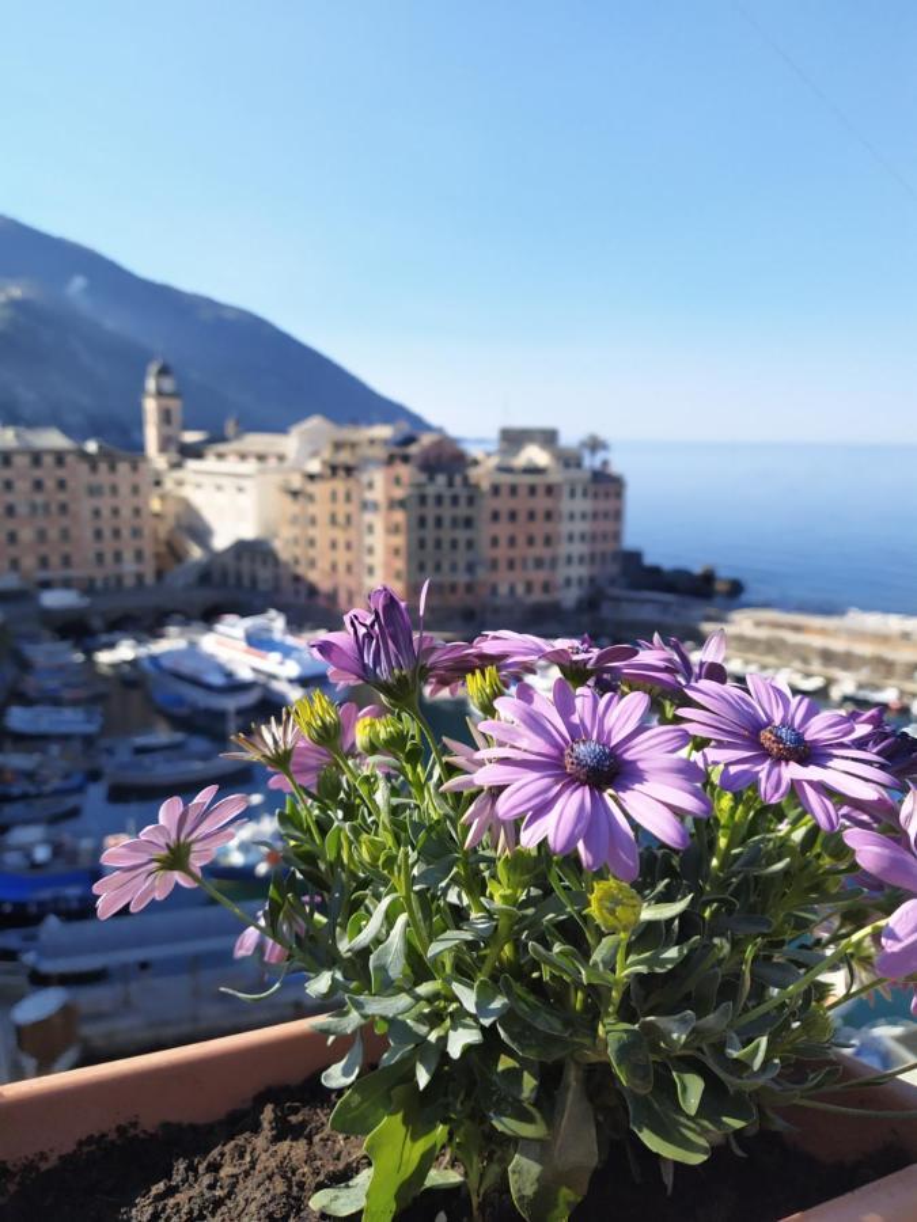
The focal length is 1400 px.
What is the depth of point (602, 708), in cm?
39.0
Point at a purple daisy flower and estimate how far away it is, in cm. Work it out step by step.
Position in the image: (590, 774)
Edges: (481, 728), (704, 815)
Size in the image = √((704 − 481)² + (815 − 728)²) = 239 px
Actual size ≈ 6.5 cm
Depth = focal length × actual size / size in the image = 1400 × 6.5 / 239 = 38.1 cm
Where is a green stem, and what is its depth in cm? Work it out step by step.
Position in the image: (808, 975)
Edges: (736, 1027), (885, 918)
Size in the image = √((885 − 736)² + (1027 − 918)²) = 185 px
Actual size ≈ 5.1 cm
Depth = focal length × actual size / size in the image = 1400 × 5.1 / 185 = 38.6 cm
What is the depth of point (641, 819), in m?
0.38
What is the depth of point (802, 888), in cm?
39.8
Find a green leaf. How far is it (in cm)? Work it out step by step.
Position in the image: (390, 957)
Edges: (378, 991), (405, 913)
Size in the image = √((405 − 378)² + (991 − 913)²) = 83 px
Actual size ≈ 2.3 cm
Depth = focal length × actual size / size in the image = 1400 × 2.3 / 83 = 38.8 cm
